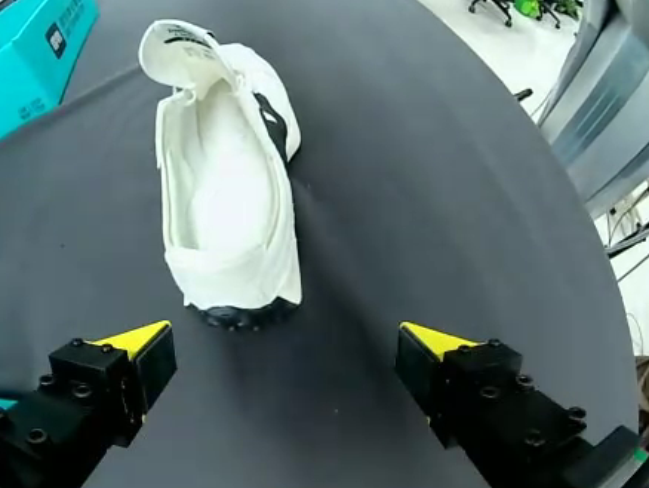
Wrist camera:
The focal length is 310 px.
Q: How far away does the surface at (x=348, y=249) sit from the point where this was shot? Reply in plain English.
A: In this image, the depth of the surface at (x=348, y=249) is roughly 0.263 m.
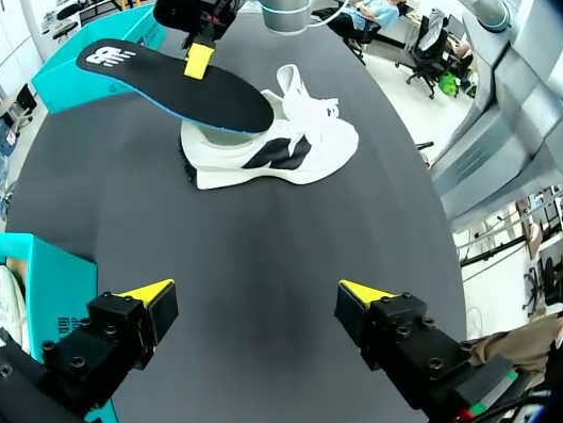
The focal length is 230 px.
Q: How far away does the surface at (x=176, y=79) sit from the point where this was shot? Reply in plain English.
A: In this image, the depth of the surface at (x=176, y=79) is roughly 0.188 m.
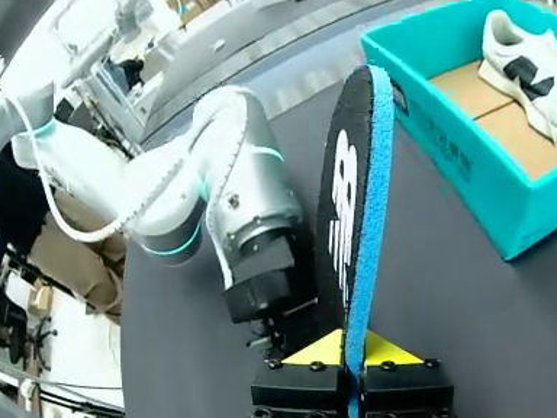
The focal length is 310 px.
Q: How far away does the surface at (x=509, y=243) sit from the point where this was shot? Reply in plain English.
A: In this image, the depth of the surface at (x=509, y=243) is roughly 0.239 m.
